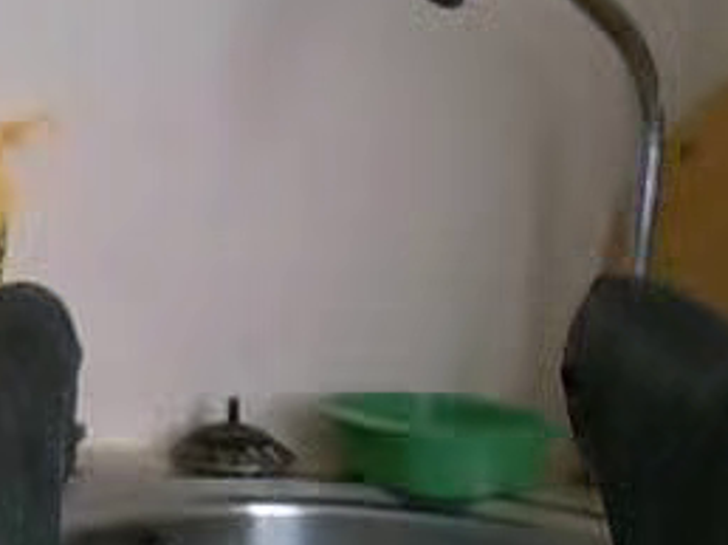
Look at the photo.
Q: Figure out whether the surface at (596, 241) or the surface at (184, 467) is nearer the camera.
A: That's the surface at (184, 467).
Q: Find the green bowl and give the pixel.
A: (433, 436)
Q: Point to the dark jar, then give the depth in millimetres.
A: I can't answer that: there isn't a dark jar in the photo.
